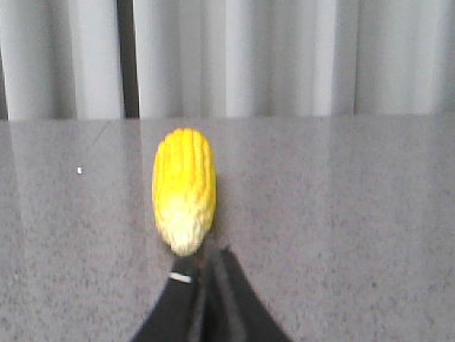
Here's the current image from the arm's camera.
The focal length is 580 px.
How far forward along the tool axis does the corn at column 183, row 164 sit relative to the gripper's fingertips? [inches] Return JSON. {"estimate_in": 11.9}
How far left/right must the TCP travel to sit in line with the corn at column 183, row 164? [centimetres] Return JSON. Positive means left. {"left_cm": 1.5}
